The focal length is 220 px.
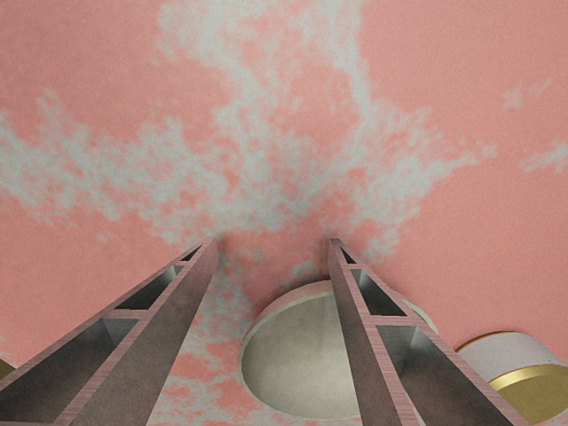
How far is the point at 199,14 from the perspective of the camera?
9.6 cm

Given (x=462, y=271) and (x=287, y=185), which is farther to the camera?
(x=462, y=271)

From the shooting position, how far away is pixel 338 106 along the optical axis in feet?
0.371

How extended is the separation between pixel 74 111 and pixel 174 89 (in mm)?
53

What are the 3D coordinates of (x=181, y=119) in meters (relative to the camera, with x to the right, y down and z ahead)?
(-0.054, -0.049, 0.113)

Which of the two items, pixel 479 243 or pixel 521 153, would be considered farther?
pixel 479 243

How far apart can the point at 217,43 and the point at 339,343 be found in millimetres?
218

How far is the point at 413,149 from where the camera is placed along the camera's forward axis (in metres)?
0.123

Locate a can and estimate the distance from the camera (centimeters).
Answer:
(520, 373), 15.8 centimeters

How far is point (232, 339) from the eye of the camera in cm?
18.1

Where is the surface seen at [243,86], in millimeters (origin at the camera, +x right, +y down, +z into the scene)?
(-20, -63, 108)

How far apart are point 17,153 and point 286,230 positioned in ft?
0.507

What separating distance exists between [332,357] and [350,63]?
0.214 metres

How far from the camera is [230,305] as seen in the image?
0.543 ft

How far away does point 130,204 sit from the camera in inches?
5.14

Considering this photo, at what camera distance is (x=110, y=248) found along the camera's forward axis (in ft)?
0.467

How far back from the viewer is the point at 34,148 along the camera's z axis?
0.116 meters

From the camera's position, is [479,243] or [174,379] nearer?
[479,243]

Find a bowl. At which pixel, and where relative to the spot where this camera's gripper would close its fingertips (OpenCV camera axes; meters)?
(303, 356), offset (0.023, 0.101, 0.062)
